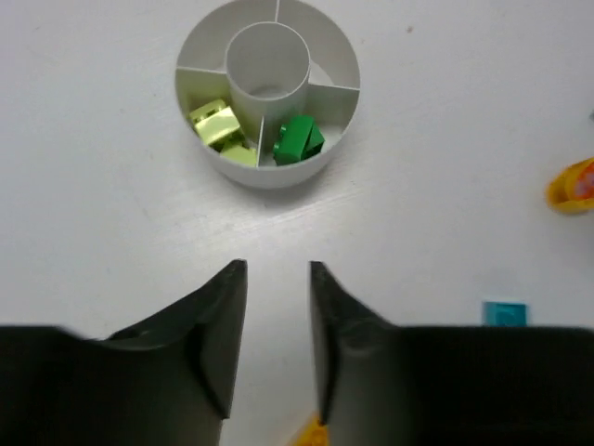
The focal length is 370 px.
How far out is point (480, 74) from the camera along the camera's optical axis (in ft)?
1.27

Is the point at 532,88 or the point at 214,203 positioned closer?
the point at 214,203

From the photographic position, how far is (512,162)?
0.38 metres

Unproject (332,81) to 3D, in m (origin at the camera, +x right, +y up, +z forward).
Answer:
(0.041, 0.139, 0.348)

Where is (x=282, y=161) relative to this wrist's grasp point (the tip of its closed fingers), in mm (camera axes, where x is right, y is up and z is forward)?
(0, 68, 135)

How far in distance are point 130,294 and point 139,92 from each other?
0.674 feet

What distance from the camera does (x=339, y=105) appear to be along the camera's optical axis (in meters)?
0.31

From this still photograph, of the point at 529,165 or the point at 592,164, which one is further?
the point at 529,165

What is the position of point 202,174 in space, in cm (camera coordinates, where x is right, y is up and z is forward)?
(-8.7, 5.2, 36.6)

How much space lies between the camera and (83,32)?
0.38 metres

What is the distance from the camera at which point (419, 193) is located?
0.37 meters

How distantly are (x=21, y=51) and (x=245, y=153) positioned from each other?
11.21 inches

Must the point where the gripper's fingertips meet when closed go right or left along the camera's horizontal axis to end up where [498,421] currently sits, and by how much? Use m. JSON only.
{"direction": "right", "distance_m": 0.025}

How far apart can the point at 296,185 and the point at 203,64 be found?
138mm

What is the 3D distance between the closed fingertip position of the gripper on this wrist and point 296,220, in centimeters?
21.5

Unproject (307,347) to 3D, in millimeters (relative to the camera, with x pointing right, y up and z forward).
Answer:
(17, -115, 347)

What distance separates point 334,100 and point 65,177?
0.899 ft

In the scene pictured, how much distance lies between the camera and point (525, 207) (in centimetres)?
37.1

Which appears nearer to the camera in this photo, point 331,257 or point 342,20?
point 331,257

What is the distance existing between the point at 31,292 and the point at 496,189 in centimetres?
47.3

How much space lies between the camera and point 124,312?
34.6 centimetres

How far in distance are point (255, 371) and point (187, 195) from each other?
18.2 cm

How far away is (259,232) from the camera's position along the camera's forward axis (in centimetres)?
36.0

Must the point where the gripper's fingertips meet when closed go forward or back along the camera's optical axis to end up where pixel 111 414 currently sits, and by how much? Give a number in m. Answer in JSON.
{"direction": "back", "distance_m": 0.095}

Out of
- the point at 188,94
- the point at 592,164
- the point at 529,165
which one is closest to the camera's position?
the point at 188,94

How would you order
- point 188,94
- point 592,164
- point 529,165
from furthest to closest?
point 529,165 → point 592,164 → point 188,94

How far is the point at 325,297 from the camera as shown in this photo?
104 mm
